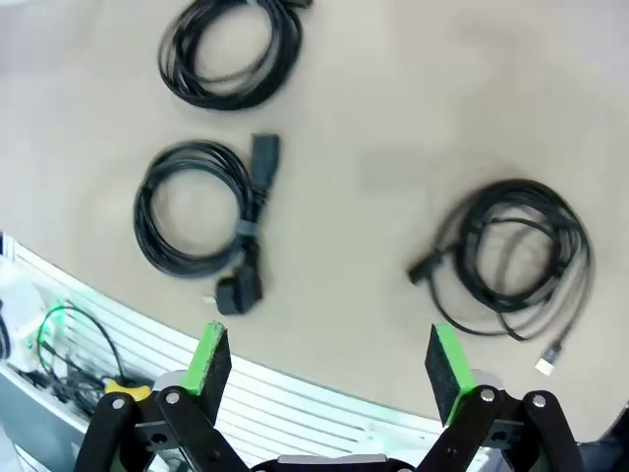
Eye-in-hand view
* **the small coil seen at (230, 50) ↔ the loose coil seen at (517, 255) distance (meters):** 0.319
* **farther one between the loose coil seen at (517, 255) and the surface at (208, 315):** surface at (208, 315)
* **camera depth of the small coil seen at (230, 50) (meters):** 0.283
* **the surface at (158, 200) distance from viewpoint (meters):** 0.326
* **the surface at (172, 310) observed depth (meters):** 0.350
* **distance the surface at (172, 310) to the surface at (238, 158) (meters):** 0.174
